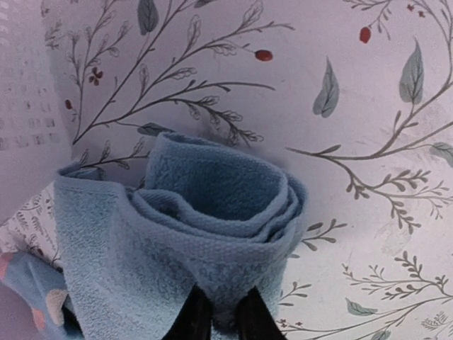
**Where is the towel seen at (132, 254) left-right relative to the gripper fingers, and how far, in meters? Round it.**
Left: 0.05 m.

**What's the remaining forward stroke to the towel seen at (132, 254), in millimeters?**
16 mm.

